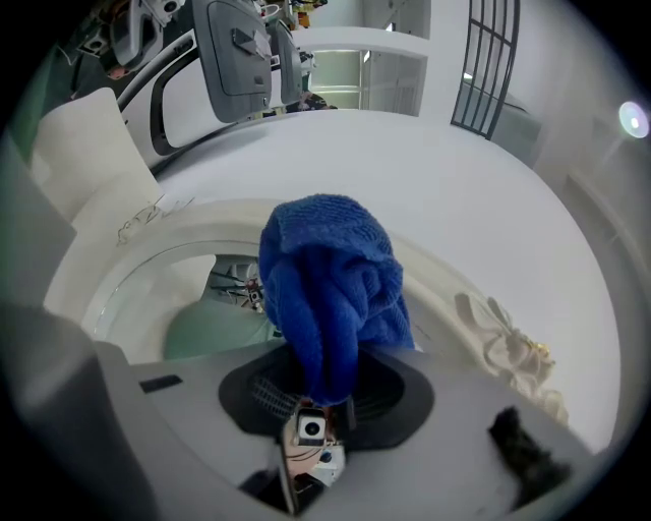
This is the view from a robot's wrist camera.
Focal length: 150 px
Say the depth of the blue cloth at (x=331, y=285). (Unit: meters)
Depth: 0.081 m.
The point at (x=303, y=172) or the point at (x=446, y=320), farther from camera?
The point at (x=303, y=172) lies farther out.
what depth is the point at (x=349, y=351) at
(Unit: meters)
About 0.077 m.
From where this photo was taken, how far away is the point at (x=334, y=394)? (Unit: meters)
Maybe 0.078 m.
